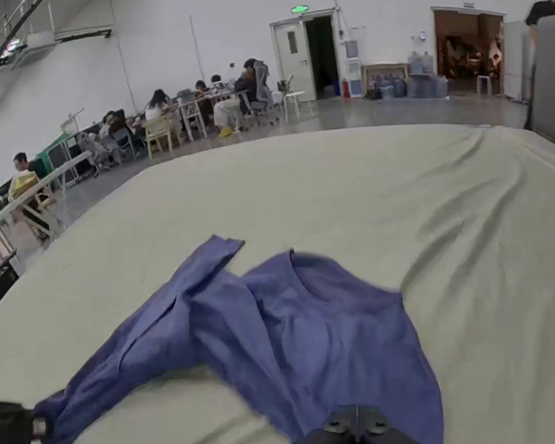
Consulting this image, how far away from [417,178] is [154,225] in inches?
26.64

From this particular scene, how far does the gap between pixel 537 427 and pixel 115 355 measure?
0.530 meters

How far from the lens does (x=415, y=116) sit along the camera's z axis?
12.738 ft

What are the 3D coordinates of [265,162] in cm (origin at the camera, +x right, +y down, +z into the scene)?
(-4.6, -20.2, 99.6)

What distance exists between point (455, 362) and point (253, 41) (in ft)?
24.819

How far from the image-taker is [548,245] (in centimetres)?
32.2

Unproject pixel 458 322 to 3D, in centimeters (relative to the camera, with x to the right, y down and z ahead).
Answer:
(20.0, 10.8, 26.9)

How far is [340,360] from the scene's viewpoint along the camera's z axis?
0.877ft

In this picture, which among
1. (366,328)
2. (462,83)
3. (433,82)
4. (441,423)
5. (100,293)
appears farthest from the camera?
(462,83)

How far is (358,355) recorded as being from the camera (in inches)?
10.48

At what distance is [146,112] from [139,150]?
1173 mm

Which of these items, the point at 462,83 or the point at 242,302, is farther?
the point at 462,83

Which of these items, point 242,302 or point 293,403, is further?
point 242,302

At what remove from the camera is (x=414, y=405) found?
0.651 ft

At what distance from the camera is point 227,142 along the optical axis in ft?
14.399

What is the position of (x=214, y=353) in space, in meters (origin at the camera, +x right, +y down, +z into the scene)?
(-0.081, 0.152, 0.326)

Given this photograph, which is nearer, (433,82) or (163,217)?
(163,217)

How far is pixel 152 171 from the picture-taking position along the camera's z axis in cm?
149.1

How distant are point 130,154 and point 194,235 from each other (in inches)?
246.38

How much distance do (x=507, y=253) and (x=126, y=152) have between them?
6.718m

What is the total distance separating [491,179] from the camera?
54.0cm

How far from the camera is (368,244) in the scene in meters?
0.441

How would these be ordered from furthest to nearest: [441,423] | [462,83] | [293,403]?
[462,83] > [293,403] > [441,423]
